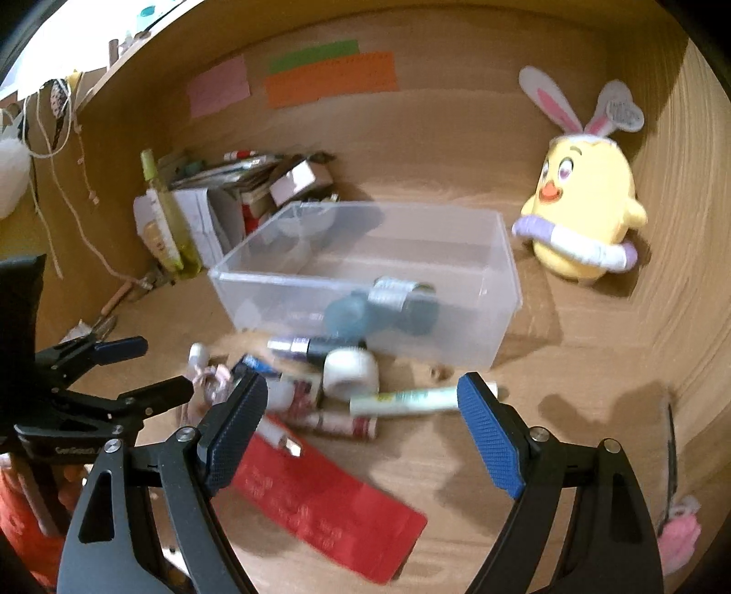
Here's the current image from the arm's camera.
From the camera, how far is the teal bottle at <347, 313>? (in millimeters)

216 mm

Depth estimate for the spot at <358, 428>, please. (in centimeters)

17.5 cm

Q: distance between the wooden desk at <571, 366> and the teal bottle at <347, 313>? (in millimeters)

203 mm

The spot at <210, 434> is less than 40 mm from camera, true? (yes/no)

no

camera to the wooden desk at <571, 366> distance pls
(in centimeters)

19.4 cm

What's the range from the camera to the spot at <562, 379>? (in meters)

0.187 m

